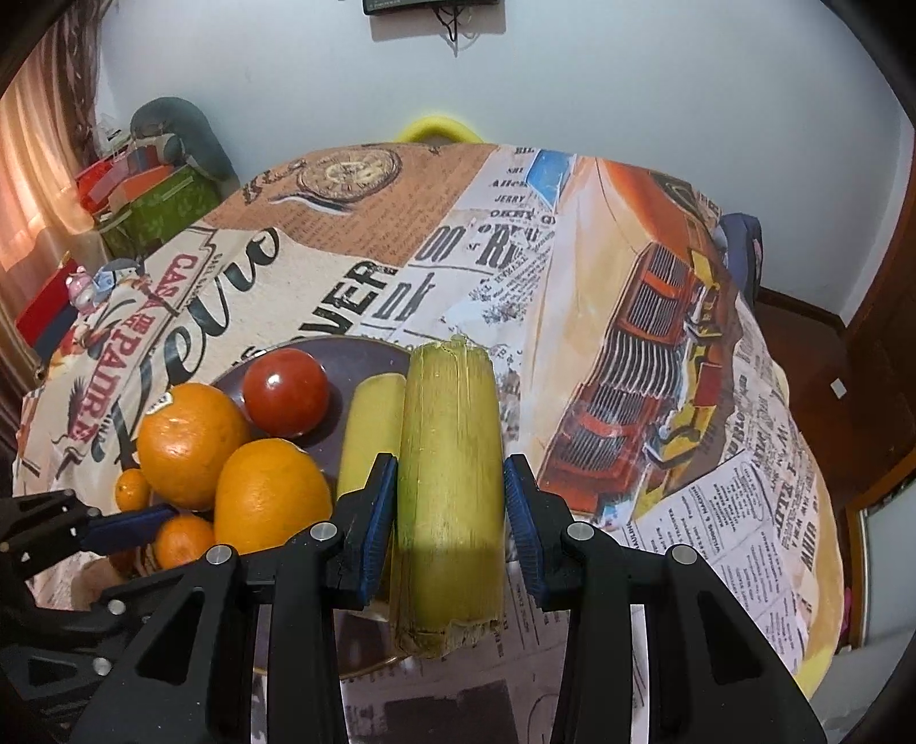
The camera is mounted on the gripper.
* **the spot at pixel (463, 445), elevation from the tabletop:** 6.7 cm.
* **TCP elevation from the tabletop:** 4.1 cm.
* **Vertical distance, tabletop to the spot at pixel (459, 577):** 6.3 cm.
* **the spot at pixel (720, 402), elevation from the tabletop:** 0.0 cm.
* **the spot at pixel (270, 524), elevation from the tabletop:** 5.5 cm.
